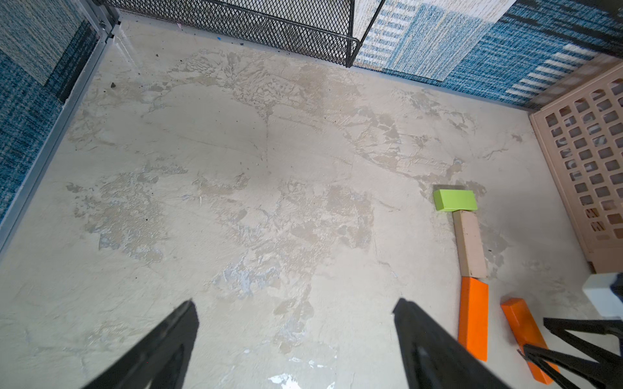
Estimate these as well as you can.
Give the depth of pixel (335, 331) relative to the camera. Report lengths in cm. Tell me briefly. Roughly 26.1 cm.
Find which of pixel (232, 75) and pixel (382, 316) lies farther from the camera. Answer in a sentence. The more distant is pixel (232, 75).
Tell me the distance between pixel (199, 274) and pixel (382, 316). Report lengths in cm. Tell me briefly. 22.9 cm
